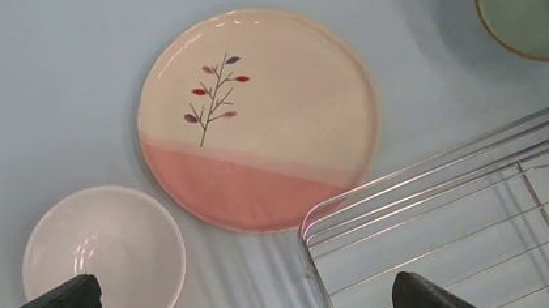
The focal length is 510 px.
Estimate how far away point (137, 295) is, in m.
0.408
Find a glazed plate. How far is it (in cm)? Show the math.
Pixel: (259, 110)
Endpoints: (159, 183), (353, 53)
Apparent size = sqrt((353 - 159)**2 + (183 - 53)**2) = 234 px
Real size ~ 21.0 cm
Distance from the camera = focal length * real size / apparent size = 510 * 21.0 / 234 = 45.8 cm
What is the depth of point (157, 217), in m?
0.410
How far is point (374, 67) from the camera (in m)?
0.466
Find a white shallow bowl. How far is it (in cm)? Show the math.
Pixel: (110, 234)
Endpoints: (44, 216), (172, 306)
Apparent size = sqrt((172 - 44)**2 + (306 - 216)**2) = 156 px
Real size ~ 12.7 cm
Distance from the camera = focal length * real size / apparent size = 510 * 12.7 / 156 = 41.5 cm
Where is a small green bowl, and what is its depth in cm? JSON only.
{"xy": [528, 12], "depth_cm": 44.2}
